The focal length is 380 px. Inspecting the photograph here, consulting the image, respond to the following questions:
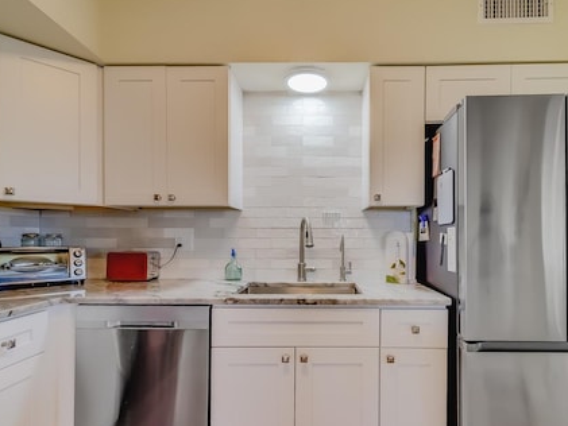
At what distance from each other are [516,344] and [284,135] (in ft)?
5.63

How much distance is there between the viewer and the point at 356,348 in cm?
180

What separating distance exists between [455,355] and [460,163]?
88 centimetres

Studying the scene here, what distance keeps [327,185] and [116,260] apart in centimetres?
141

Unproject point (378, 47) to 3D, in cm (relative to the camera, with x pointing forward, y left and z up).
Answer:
(212, -52, 91)

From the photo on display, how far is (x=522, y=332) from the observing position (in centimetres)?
162

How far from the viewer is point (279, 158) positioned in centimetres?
255

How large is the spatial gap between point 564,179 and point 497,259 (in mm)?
426

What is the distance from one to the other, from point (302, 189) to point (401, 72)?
908 millimetres

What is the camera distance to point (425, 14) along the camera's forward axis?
213 cm

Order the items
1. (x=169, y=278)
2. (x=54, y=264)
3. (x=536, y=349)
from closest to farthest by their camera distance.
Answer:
(x=536, y=349), (x=54, y=264), (x=169, y=278)

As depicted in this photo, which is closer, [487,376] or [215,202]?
[487,376]

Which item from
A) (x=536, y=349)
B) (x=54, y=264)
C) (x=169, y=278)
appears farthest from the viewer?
(x=169, y=278)

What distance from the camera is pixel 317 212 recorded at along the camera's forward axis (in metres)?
2.53

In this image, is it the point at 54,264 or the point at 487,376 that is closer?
the point at 487,376

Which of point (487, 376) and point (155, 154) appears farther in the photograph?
point (155, 154)

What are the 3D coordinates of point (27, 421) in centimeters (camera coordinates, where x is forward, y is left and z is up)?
(158, 109, -88)

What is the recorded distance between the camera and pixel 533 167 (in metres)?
1.63

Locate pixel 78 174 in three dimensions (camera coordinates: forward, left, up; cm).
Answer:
(205, 112, 21)

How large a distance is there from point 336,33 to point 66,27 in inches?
54.4

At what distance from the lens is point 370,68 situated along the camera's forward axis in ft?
7.08

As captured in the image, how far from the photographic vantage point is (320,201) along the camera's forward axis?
253 centimetres

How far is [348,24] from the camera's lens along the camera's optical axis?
2.13m
